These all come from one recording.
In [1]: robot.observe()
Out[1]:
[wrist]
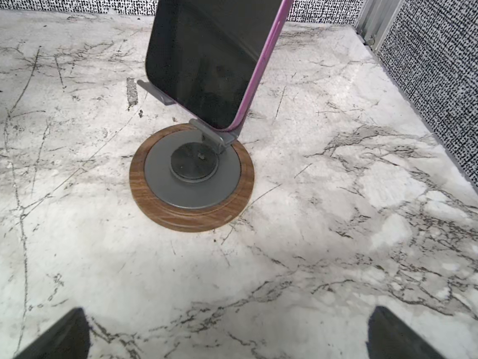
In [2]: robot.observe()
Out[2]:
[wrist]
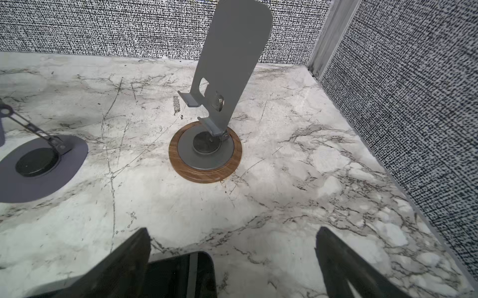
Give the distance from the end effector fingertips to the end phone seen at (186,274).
6.8 centimetres
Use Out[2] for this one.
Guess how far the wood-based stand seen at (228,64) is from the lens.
14.4 centimetres
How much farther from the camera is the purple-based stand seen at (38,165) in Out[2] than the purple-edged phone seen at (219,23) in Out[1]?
4.1 centimetres
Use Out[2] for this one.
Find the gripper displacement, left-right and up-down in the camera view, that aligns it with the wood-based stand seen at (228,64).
0.2 centimetres left, then 8.0 centimetres up
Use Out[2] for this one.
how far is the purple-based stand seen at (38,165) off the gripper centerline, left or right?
20.3 centimetres left
